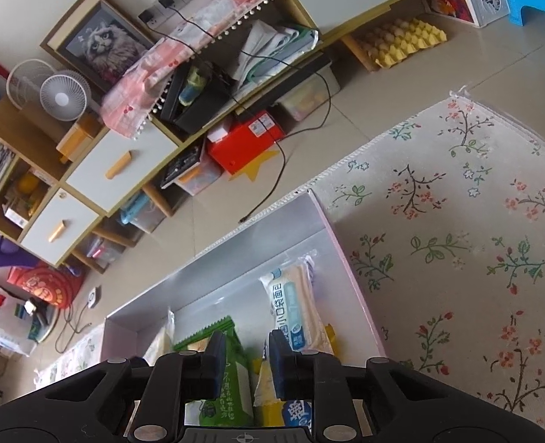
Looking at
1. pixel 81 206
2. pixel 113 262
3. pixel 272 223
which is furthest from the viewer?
pixel 113 262

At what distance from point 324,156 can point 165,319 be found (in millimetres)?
666

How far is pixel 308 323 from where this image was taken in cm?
18.6

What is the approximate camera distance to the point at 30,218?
3.230 feet

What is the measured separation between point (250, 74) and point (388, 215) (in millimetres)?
763

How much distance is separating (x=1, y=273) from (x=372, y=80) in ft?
6.52

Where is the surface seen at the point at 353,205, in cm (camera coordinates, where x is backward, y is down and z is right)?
(-26.9, -1.4, 6.9)

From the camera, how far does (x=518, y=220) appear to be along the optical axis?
17.7 centimetres

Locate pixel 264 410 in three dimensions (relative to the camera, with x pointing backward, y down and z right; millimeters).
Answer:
(-177, 117, -3)

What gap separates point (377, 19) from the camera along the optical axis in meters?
1.00

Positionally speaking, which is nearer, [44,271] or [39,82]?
[39,82]

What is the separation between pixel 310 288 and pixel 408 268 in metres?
0.07

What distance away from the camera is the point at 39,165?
2.826 ft

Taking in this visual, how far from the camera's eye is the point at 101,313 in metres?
1.08

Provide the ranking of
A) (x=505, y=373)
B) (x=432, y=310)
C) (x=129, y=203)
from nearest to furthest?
(x=505, y=373), (x=432, y=310), (x=129, y=203)

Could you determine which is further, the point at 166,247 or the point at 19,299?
the point at 19,299

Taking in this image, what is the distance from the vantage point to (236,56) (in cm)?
90.6

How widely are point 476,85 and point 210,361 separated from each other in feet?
3.06

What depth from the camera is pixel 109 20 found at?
2.755 feet

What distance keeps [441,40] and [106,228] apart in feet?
4.58

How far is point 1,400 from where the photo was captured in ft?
4.45

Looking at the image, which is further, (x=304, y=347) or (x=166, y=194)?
(x=166, y=194)

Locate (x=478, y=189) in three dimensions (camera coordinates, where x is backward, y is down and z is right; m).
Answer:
(-0.209, -0.029, 0.157)
